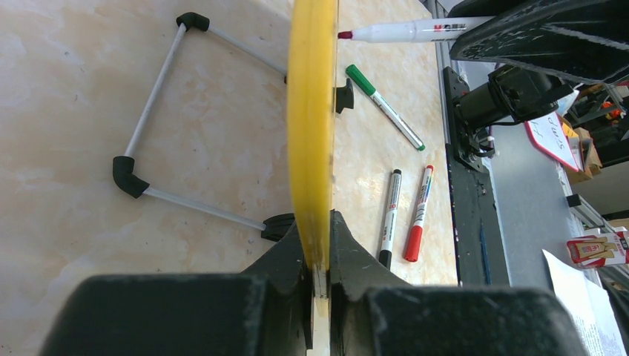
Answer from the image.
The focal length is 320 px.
Drawing a vertical line through the yellow strip at <313, 31>, how many of the white marker at <431, 30> and the yellow strip at <313, 31> lie strictly to its left in the picture: none or one?
=> none
Would the white marker at <431, 30> be in the half of this photo touching the neighbouring image if the neighbour went on the right?
=> yes
Is it false that the white marker at <431, 30> is closer to the camera than the yellow strip at <313, 31>?
=> yes
If a function returns true when its first argument is nearer the camera, does `check(the white marker at <431, 30>, the yellow strip at <313, 31>)` return true?
=> no
